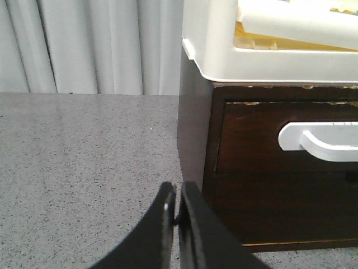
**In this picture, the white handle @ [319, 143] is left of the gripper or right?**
For the white handle @ [319, 143], it's right.

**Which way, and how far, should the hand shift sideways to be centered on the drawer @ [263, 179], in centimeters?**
Roughly 8.8 cm right.

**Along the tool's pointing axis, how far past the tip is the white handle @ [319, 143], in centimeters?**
Looks like 12.2 cm.

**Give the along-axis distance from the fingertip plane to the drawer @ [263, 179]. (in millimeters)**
147 mm.

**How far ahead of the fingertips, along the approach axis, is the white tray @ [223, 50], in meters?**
0.137 m ahead.

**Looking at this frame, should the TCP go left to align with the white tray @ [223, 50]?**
no

